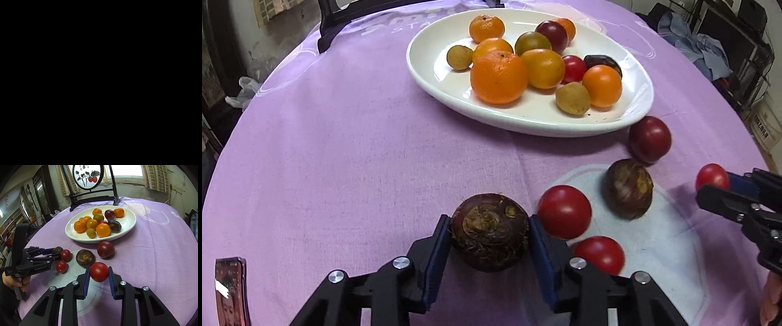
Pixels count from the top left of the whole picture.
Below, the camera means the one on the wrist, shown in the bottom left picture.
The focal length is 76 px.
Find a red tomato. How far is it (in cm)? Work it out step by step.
Pixel: (99, 272)
Edges: (89, 272), (109, 272)
Apparent size = 109 − 89 = 20 px
Real size ≈ 2.8 cm
Depth = focal length × real size / apparent size = 76 × 2.8 / 20 = 10.6 cm
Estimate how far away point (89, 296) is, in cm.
12.6
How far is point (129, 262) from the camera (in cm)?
15.8
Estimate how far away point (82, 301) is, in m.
0.121
